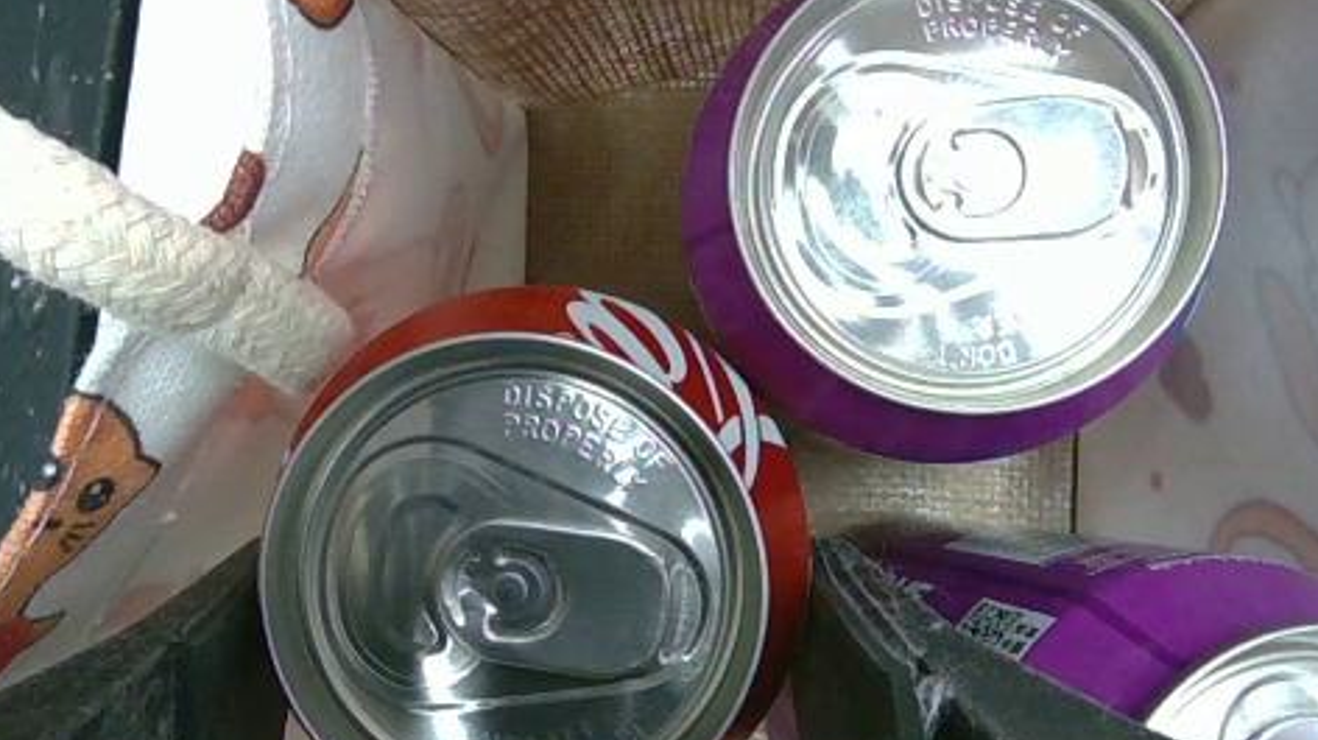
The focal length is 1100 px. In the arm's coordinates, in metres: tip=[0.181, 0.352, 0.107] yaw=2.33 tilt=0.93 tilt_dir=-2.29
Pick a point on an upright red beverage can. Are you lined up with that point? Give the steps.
Upright red beverage can: at (523, 571)
Where the gripper would land if lowered straight down: (547, 558)
Gap right in the picture ≈ 0.003 m
Gap up in the picture ≈ 0.002 m
Picture right, in the arm's axes = (cos(yaw), sin(yaw)) = (cos(2.33), sin(2.33)) = (-0.688, 0.725)
Picture up, in the arm's axes = (-sin(yaw), cos(yaw)) = (-0.725, -0.688)
Move = gap right · picture right + gap up · picture up = 0.003 · (-0.688, 0.725) + 0.002 · (-0.725, -0.688) = (-0.004, 0.001) m
Target = tip + move = (0.181, 0.352) + (-0.004, 0.001) = (0.177, 0.353) m
Distance to move = √((-0.004)² + 0.001²) = 0.004 m
Lined up (within 0.02 m)? 0.004 < 0.02, so yes
